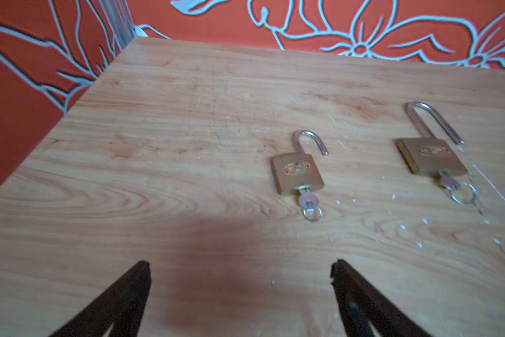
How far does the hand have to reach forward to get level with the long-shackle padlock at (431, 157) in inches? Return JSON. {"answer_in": 5.4}
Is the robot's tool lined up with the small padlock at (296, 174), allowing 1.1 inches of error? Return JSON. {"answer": false}
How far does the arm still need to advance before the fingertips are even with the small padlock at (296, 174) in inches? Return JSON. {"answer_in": 4.5}
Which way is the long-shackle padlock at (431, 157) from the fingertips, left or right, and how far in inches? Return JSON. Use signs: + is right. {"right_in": 9.0}
